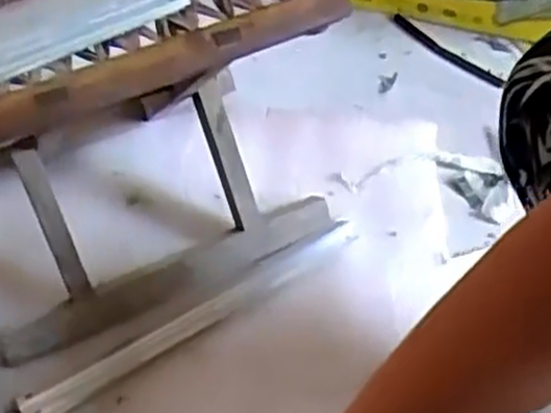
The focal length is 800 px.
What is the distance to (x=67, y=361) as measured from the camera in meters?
0.68

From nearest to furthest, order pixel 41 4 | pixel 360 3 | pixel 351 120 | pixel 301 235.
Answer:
pixel 41 4
pixel 301 235
pixel 351 120
pixel 360 3

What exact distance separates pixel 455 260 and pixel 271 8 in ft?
1.08

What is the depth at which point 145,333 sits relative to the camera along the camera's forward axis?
697 mm

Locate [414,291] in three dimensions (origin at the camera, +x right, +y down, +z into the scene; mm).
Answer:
(130, 80, 742)

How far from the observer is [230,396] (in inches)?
25.79

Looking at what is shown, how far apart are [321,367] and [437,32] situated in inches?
20.16

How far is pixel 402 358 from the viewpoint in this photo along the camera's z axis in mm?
378

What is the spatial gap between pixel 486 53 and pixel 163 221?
1.477 feet

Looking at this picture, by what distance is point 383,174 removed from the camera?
828 millimetres

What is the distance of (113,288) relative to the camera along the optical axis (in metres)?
0.71

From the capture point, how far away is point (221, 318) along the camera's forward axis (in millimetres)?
703

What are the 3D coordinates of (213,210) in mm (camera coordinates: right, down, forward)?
(-63, 4, 808)

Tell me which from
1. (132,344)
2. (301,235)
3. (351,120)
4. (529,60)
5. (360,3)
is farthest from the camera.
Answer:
(360,3)

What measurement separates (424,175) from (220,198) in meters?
0.21

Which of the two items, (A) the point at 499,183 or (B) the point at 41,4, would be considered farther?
(A) the point at 499,183

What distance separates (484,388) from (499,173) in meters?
0.52

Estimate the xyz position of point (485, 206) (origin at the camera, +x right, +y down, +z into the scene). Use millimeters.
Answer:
(216, 0, 809)

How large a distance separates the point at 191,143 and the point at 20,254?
20.5cm

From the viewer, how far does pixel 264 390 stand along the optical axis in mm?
659

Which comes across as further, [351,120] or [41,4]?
[351,120]

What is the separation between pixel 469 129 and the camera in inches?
34.31

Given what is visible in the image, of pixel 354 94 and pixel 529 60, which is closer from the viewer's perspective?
pixel 529 60
